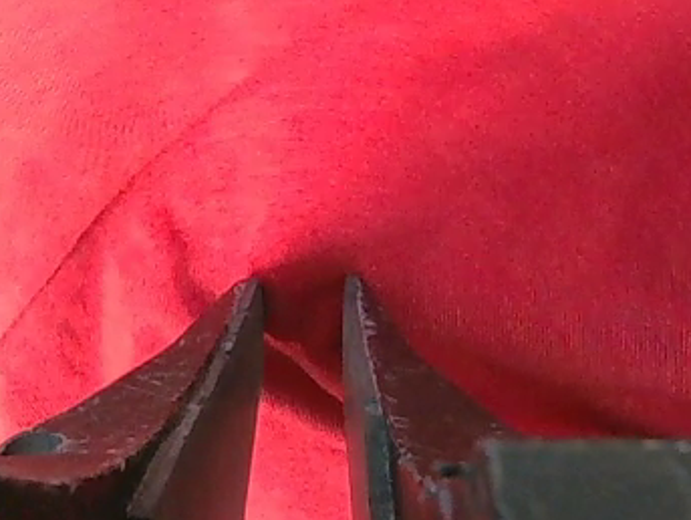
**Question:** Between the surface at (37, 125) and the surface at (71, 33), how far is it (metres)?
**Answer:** 0.018

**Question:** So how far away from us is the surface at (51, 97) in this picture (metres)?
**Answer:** 0.138

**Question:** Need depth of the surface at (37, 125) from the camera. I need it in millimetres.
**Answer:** 141

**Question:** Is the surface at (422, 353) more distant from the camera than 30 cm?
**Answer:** Nope.

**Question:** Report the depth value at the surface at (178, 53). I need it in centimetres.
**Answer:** 13.4

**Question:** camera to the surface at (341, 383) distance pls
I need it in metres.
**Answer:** 0.150

